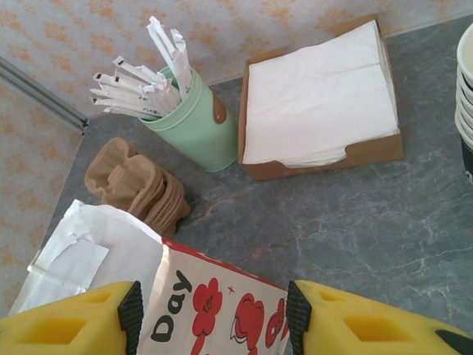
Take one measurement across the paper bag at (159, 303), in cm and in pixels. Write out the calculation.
Actual size ≈ 6.6 cm
Edges: (138, 353), (184, 246)
Size in the image = √((184 − 138)² + (353 − 246)²) = 116 px
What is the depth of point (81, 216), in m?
0.270
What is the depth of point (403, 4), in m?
0.470
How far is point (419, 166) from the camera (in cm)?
38.5
